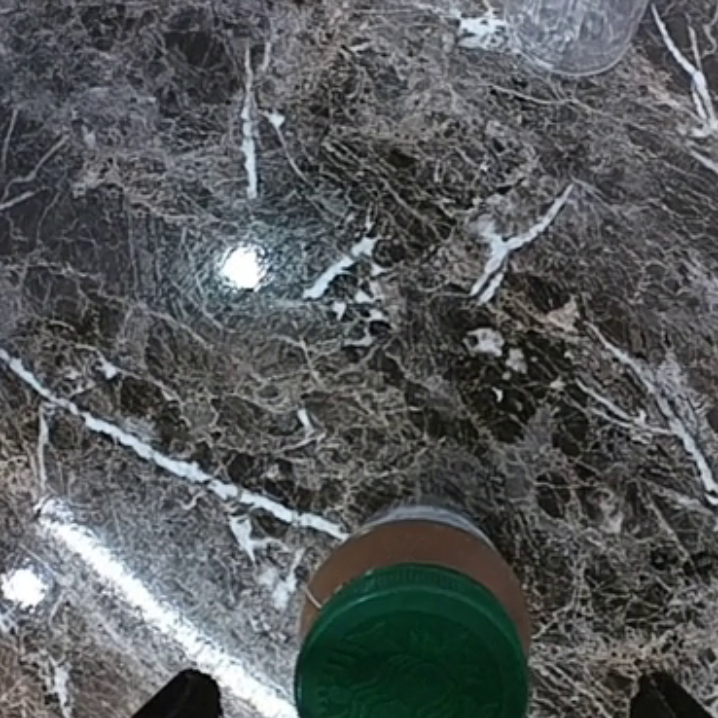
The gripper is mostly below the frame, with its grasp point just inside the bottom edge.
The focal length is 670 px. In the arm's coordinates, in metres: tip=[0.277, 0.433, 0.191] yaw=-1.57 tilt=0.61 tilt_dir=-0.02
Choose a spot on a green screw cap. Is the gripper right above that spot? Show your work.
Green screw cap: pixel (411, 687)
Where the gripper would land: (423, 701)
Offset right in the picture: about -0.002 m
Offset up in the picture: about 0.002 m
Picture right, in the arm's axes = (cos(yaw), sin(yaw)) = (cos(-1.57), sin(-1.57)) = (0.001, -1.000)
Picture up, in the arm's axes = (-sin(yaw), cos(yaw)) = (1.000, 0.001)
Move = offset right * picture right + offset up * picture up = -0.002 * (0.001, -1.000) + 0.002 * (1.000, 0.001) = (0.002, 0.002) m
New position = tip + move = (0.277, 0.433) + (0.002, 0.002) = (0.279, 0.435) m
Distance to move = sqrt(0.002^2 + 0.002^2) = 0.003 m
Lined up (within 0.02 m)? 0.003 < 0.02, so yes
